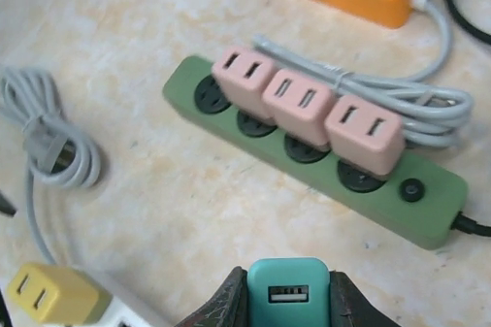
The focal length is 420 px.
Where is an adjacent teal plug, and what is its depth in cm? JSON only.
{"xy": [288, 282], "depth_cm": 12.7}
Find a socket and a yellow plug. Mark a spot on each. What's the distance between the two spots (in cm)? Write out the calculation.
Socket: at (420, 219), depth ≈ 26.0 cm
Yellow plug: at (54, 292), depth ≈ 25.1 cm
Gap across the image ≈ 22.6 cm
Depth gap = 26.0 − 25.1 = 0.9 cm
Straight-line distance = √(gap across the image² + depth gap²) = √(22.6² + 0.9²) = 22.6 cm
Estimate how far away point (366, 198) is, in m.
0.273
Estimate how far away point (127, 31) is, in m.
0.410
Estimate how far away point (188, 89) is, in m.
0.333
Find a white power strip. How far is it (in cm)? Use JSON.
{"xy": [128, 326], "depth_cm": 28.6}
